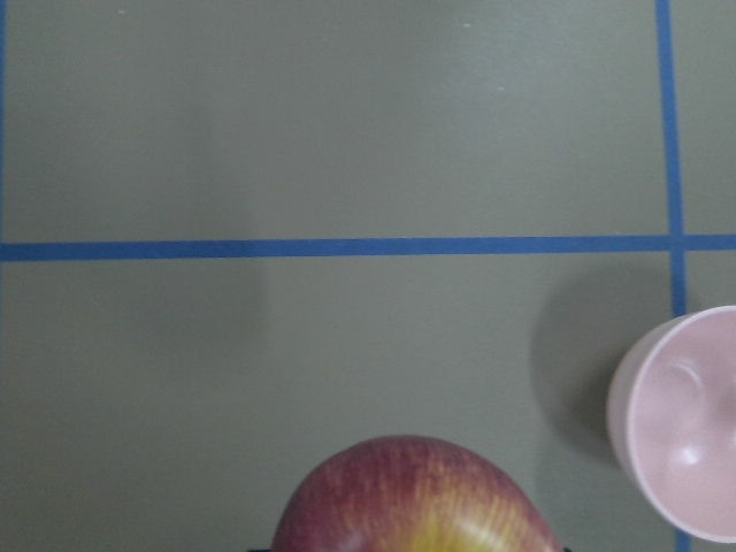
Query: Determine the distance from point (32, 432) to point (633, 408). Report lengths in mm.
Result: Looks like 316 mm.
Query: Which is farther away in this picture, point (32, 432) or point (584, 147)?
Result: That's point (584, 147).
Query: Judging from the image, how far is point (1, 411) from point (643, 507)? Report lengths in mm.
Result: approx 373 mm
Query: Which of these is closer to the viewer: point (633, 408) or point (643, 507)?
Result: Point (633, 408) sits closer.
Query: Please tell me the depth of point (574, 93) as seen from the camera. Report lengths in mm.
Result: Somewhere near 328 mm.
Query: Camera-to-point (1, 411) range? Report lengths in mm.
Result: Close to 284 mm.
